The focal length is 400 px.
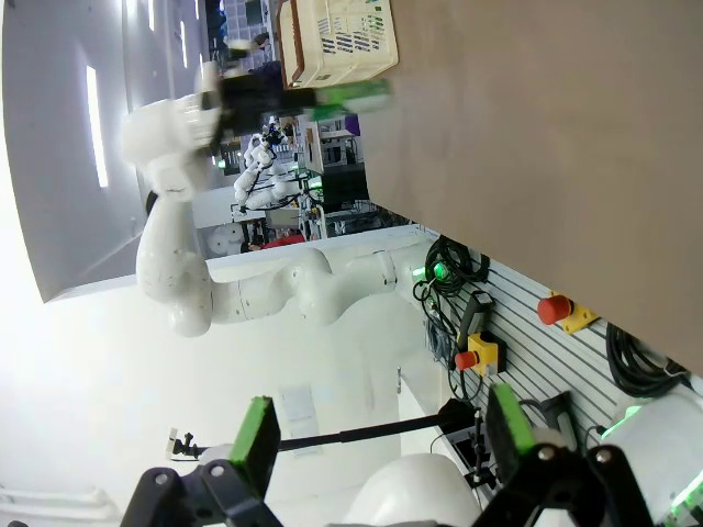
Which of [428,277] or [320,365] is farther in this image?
[320,365]

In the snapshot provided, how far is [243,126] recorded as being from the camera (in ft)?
1.69

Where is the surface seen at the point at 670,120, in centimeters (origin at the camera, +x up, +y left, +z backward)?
(13.1, -27.6, -23.5)

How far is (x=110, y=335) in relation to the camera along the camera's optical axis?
145.7 cm

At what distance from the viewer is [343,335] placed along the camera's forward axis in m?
1.52

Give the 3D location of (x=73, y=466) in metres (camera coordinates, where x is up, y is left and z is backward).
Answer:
(-0.957, 1.352, -1.529)

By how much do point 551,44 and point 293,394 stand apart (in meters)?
1.46

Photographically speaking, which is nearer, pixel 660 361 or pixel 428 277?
pixel 660 361

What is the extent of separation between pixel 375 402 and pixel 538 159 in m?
1.30

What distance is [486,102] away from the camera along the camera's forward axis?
1.785ft

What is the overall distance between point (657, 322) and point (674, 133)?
0.18 metres

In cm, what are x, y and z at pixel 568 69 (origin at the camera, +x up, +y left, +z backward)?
(22.4, -24.6, -34.5)

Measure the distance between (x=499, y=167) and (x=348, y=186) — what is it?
7.659ft

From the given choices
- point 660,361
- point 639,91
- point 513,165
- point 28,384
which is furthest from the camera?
point 28,384

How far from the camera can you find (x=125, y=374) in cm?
148.5

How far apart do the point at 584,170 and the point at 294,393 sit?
4.527 ft

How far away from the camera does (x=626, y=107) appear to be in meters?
0.28

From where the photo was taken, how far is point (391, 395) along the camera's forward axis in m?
1.57

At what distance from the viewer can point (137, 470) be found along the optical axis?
5.082 ft

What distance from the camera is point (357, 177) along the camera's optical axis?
2828 millimetres

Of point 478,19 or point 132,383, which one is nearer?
point 478,19

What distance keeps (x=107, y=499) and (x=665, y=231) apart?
7.513 ft

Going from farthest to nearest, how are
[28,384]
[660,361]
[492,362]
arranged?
[28,384]
[492,362]
[660,361]
